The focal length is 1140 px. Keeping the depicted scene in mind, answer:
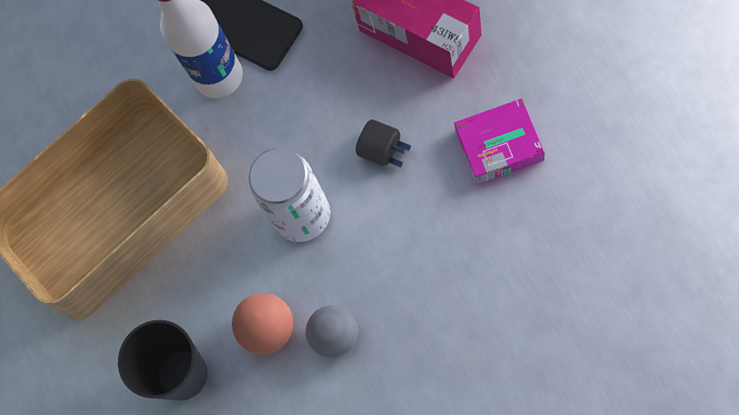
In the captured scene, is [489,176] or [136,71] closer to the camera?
[489,176]

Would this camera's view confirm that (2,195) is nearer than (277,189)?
No

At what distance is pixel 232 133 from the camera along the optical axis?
135.5cm

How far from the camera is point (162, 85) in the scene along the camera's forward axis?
1387 mm

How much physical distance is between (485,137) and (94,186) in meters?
0.46

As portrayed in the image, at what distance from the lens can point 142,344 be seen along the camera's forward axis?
1.22 metres

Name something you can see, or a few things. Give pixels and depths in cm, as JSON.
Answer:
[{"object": "box", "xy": [499, 141], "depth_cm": 128.0}, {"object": "ball", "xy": [331, 331], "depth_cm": 120.7}, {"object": "plug", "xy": [380, 143], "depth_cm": 128.7}, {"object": "bin", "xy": [105, 199], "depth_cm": 134.6}]

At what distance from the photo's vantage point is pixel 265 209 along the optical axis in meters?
1.20

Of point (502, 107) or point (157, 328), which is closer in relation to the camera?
point (157, 328)

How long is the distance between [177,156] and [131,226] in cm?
9.9

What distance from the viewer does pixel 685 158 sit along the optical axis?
1275mm

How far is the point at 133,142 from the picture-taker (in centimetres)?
136.5

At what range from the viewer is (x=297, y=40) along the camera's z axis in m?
1.38

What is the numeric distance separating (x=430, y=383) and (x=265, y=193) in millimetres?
274

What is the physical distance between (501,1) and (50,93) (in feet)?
1.84

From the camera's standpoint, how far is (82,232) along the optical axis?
1337mm

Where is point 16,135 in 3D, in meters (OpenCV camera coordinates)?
(-0.429, -0.088, 1.391)

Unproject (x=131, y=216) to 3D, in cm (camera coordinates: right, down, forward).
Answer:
(-27.8, 1.1, 133.5)
